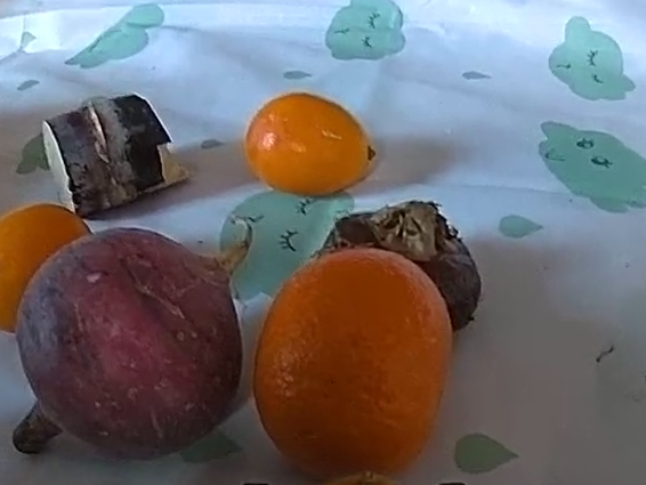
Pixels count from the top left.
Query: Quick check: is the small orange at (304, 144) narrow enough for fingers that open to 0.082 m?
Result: Yep.
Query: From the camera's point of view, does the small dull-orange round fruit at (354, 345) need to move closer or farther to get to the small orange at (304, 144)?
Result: farther
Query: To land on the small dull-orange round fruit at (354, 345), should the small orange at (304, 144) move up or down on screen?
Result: down
